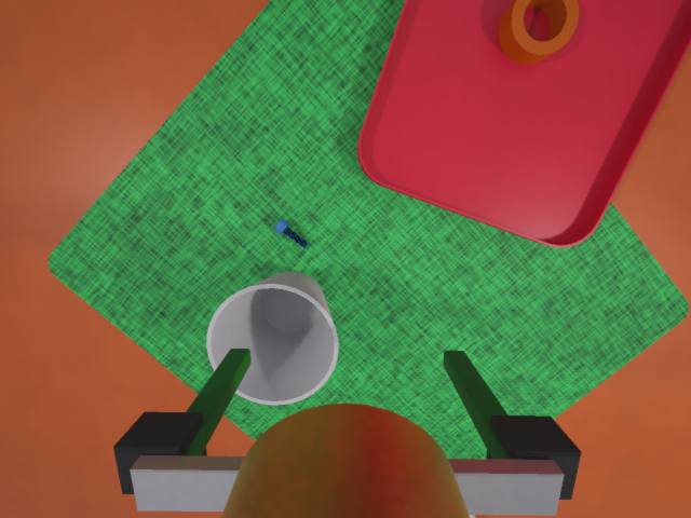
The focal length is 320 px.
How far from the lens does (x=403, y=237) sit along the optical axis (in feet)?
0.95

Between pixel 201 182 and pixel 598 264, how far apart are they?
14.55 inches

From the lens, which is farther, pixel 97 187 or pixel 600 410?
pixel 600 410

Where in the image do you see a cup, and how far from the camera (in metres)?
(278,338), 0.292 metres

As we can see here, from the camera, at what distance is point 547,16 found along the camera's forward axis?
253 millimetres

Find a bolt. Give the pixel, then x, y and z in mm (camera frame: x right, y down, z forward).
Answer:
[292,234], at (-47, -21, 279)

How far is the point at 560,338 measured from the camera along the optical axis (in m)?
0.31

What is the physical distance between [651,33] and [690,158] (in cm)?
11.1

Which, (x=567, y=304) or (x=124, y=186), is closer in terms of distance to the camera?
(x=124, y=186)

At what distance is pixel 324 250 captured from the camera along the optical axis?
0.958 feet

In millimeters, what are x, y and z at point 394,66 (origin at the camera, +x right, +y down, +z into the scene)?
(40, -156, 258)

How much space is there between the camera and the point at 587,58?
0.26 metres

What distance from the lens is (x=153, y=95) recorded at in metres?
0.26

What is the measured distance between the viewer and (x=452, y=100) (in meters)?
0.26

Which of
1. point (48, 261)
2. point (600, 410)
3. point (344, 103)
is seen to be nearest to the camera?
point (344, 103)

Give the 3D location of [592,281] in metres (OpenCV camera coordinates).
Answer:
(0.233, 0.021, 0.302)

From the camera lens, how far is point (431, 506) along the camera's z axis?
0.207 feet

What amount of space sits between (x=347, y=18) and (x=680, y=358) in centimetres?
44.9

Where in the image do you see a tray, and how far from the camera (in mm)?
(519, 117), 268 mm

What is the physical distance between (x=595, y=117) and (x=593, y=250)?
117mm
